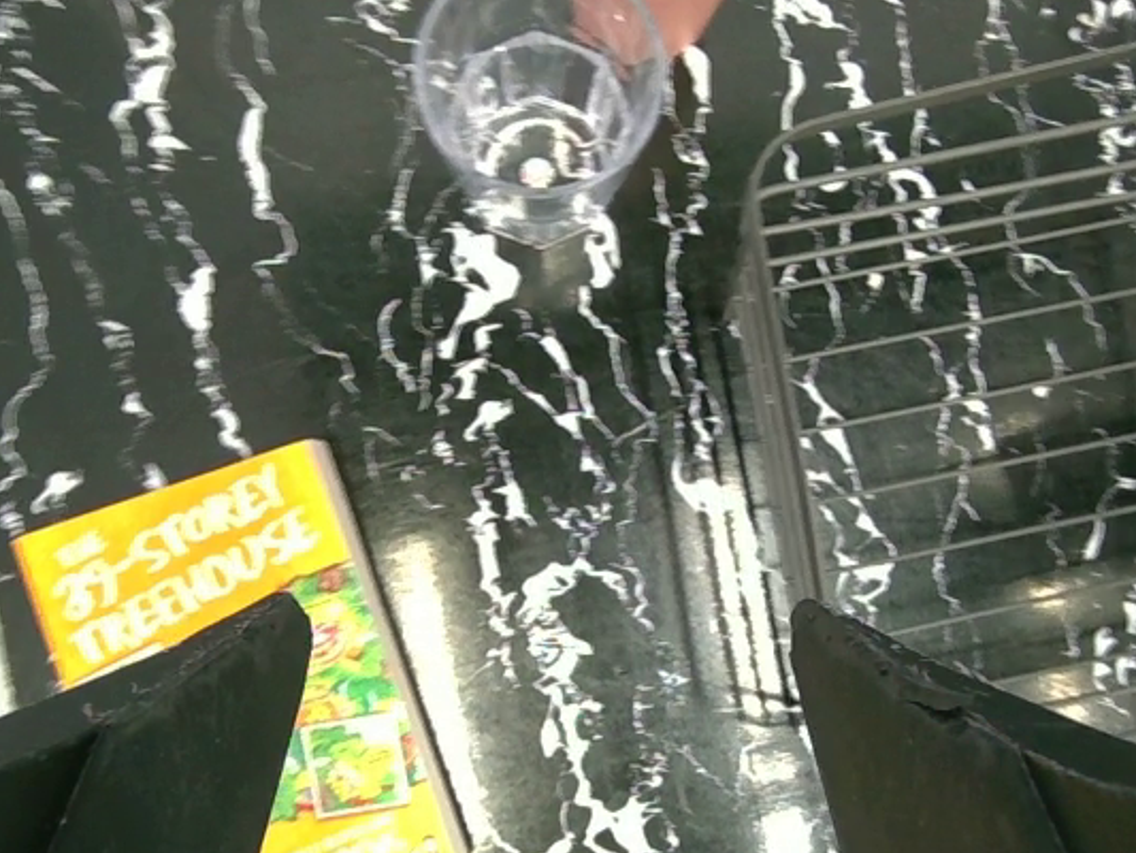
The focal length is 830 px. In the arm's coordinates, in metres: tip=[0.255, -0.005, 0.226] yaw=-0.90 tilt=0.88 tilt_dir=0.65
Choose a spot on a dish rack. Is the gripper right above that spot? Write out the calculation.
Dish rack: at (990, 288)
Spot straight below the gripper: (544, 555)
Gap right in the image ≈ 0.197 m
Gap up in the image ≈ 0.122 m
Image right, in the arm's axes = (cos(yaw), sin(yaw)) = (cos(-0.90), sin(-0.90)) = (0.622, -0.783)
Image up, in the arm's axes = (-sin(yaw), cos(yaw)) = (0.783, 0.622)
Move = gap right * image right + gap up * image up = 0.197 * (0.622, -0.783) + 0.122 * (0.783, 0.622) = (0.218, -0.078) m
Goal = tip + move = (0.255, -0.005) + (0.218, -0.078) = (0.473, -0.083) m
Length of the move = sqrt(0.218^2 + (-0.078)^2) = 0.232 m
Lined up (within 0.02 m)? 0.232 >= 0.02, so no
